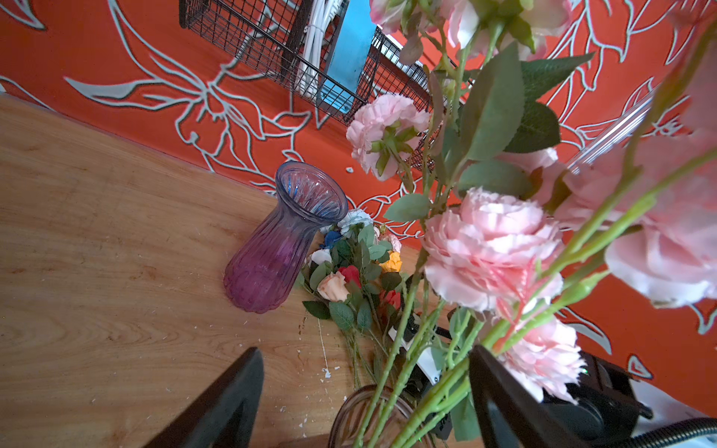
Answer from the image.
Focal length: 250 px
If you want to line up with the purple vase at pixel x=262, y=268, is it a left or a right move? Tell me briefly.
The lateral correction needed for the purple vase at pixel x=262, y=268 is to the left.
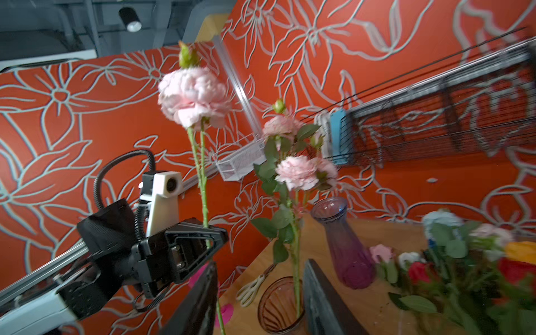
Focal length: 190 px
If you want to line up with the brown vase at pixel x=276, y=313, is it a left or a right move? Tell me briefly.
The lateral correction needed for the brown vase at pixel x=276, y=313 is to the right.
